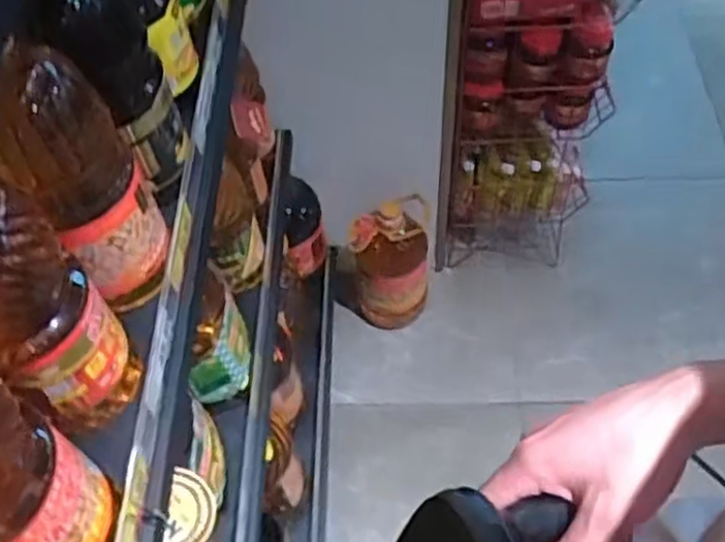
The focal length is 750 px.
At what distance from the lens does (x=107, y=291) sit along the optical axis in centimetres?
64.4

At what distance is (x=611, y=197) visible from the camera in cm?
171.8

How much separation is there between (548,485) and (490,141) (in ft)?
3.586

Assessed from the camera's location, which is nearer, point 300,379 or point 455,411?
point 300,379

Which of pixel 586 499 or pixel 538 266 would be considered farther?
pixel 538 266

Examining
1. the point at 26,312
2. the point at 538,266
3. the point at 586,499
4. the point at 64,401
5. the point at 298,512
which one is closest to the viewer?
the point at 586,499

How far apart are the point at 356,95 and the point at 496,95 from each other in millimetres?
249

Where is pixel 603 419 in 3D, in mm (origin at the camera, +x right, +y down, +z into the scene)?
(128, 79, 398)

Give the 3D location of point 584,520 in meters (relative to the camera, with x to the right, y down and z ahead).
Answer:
(0.113, 0.128, 0.383)

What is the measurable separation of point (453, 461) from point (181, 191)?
0.977m

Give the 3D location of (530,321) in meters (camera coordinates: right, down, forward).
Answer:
(0.371, 0.112, 1.656)

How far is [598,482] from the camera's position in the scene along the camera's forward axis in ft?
1.255

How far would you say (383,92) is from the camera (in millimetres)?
1339

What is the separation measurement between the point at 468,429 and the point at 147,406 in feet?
3.360

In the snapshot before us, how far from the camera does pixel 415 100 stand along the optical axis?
134.6cm

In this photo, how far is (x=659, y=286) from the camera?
173.0cm

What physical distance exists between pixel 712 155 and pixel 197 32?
1.336 meters

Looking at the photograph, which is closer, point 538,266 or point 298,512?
point 298,512

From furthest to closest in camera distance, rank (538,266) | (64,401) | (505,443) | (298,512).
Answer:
(538,266)
(505,443)
(298,512)
(64,401)

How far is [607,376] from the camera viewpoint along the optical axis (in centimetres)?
159.3

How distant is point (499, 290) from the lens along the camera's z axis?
1692 millimetres

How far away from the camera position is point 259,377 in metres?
1.069

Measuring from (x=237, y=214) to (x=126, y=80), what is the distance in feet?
1.474
